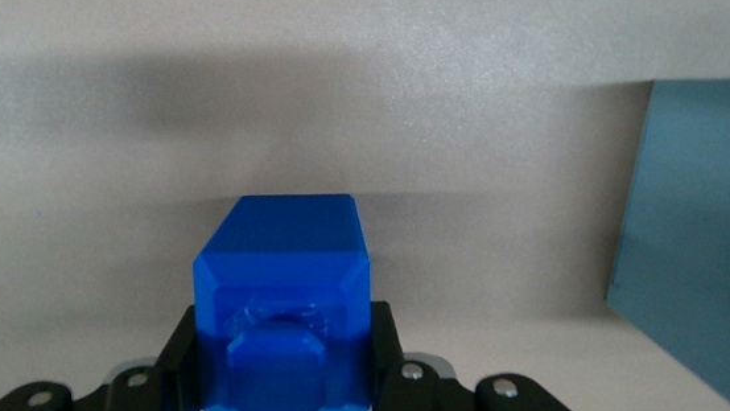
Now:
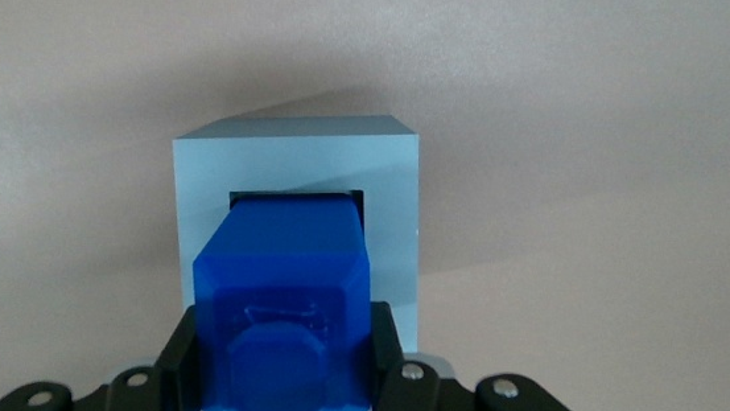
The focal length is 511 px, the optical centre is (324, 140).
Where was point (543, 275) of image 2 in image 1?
out of view
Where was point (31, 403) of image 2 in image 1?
on the gripper
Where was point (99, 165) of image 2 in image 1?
[473, 124]
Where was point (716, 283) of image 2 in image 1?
out of view
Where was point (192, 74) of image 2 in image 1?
[634, 29]
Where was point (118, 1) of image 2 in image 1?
out of view
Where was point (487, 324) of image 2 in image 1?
out of view
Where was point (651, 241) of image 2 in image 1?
out of view
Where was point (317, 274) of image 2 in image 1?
moved
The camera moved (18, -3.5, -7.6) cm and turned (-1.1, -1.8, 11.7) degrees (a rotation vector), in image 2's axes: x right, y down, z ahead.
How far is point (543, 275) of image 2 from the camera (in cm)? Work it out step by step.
Same point in image 1: out of view, so can't triangulate
Depth ~ 27.3 cm
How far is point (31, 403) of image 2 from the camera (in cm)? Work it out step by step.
Same point in image 1: it moves with the camera, so can't triangulate
Depth ~ 9.9 cm
